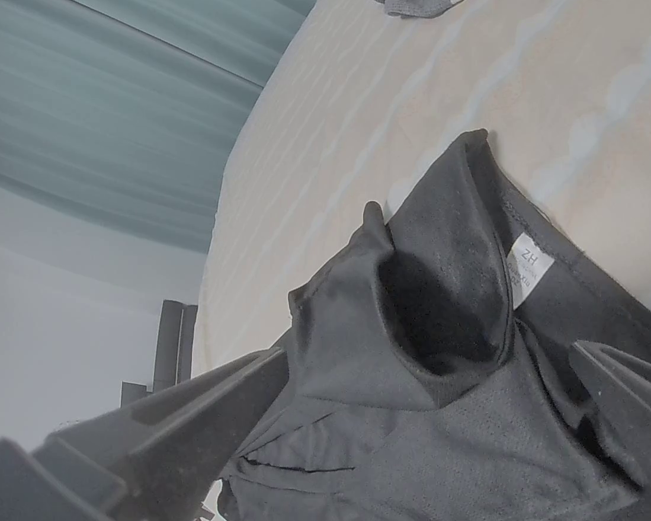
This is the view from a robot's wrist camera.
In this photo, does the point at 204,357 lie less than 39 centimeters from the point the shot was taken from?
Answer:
no
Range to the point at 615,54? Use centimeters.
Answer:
roughly 7.6 centimeters
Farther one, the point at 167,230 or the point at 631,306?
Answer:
the point at 167,230
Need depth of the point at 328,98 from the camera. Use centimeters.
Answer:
roughly 39.4 centimeters
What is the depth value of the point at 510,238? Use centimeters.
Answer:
roughly 12.0 centimeters
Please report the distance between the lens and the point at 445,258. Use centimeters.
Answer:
roughly 13.9 centimeters
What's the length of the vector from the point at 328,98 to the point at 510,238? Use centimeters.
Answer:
roughly 35.8 centimeters
